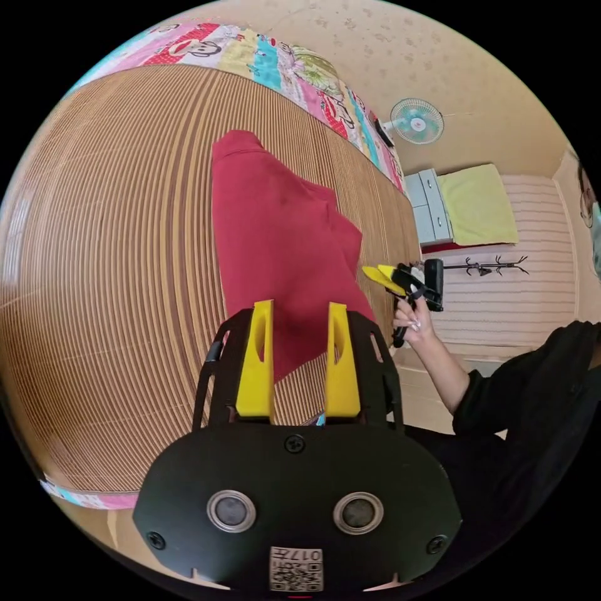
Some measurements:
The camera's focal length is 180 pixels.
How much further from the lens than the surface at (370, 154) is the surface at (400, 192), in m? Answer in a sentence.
I'd say 0.258 m.

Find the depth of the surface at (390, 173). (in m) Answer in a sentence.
The depth is 0.905 m.

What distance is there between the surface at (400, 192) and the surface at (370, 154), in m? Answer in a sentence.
I'd say 0.414 m.

